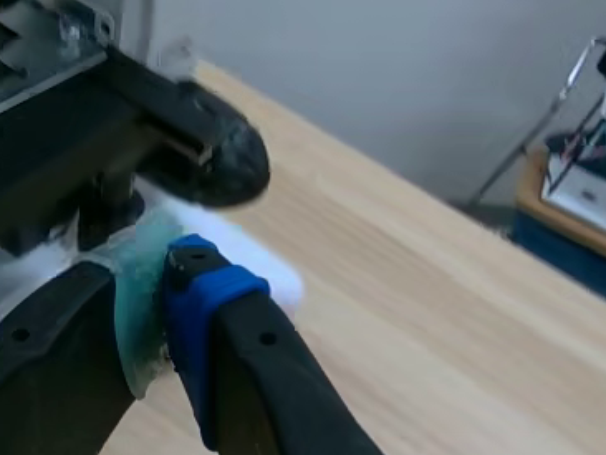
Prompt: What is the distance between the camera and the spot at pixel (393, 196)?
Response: 21.6 inches

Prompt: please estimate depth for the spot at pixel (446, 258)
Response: 20.2 inches

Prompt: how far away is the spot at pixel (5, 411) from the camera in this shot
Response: 2.9 inches

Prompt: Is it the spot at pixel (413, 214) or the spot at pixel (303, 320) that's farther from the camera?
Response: the spot at pixel (413, 214)

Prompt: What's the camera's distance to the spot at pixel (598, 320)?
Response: 20.3 inches

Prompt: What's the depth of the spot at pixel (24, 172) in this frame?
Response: 7.5 inches

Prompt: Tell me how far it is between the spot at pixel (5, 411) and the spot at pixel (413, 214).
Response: 19.0 inches

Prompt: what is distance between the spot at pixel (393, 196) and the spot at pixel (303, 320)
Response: 6.5 inches

